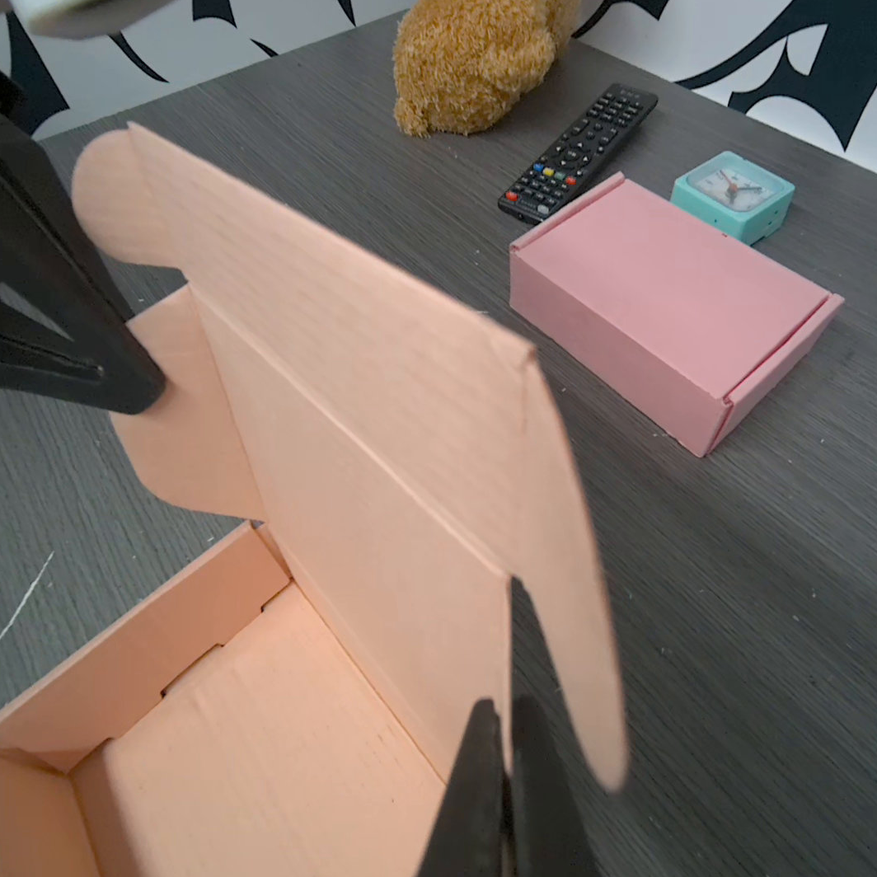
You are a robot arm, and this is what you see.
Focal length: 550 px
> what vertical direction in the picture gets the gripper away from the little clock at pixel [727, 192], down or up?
Down.
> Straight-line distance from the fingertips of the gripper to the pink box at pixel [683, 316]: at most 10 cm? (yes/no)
No.
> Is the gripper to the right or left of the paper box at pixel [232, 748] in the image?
Right.
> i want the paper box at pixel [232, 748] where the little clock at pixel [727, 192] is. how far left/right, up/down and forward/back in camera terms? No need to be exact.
26 cm right / 26 cm up / 16 cm forward.
